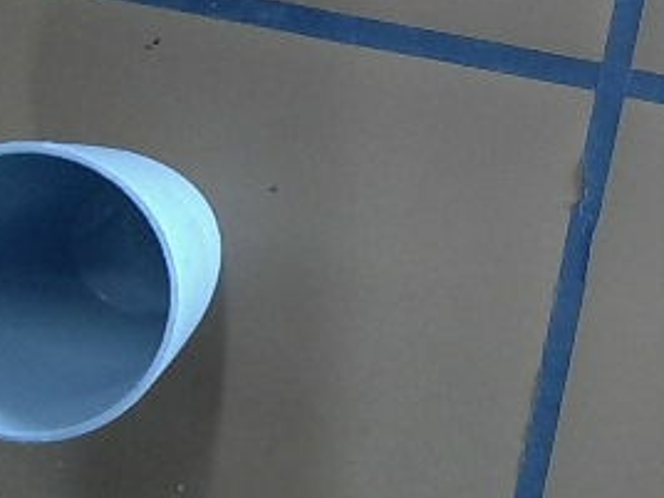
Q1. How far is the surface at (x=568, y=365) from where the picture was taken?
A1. 401 mm from the camera.

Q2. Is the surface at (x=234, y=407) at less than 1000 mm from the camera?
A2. yep

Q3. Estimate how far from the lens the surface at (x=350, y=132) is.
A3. Maybe 400 mm.

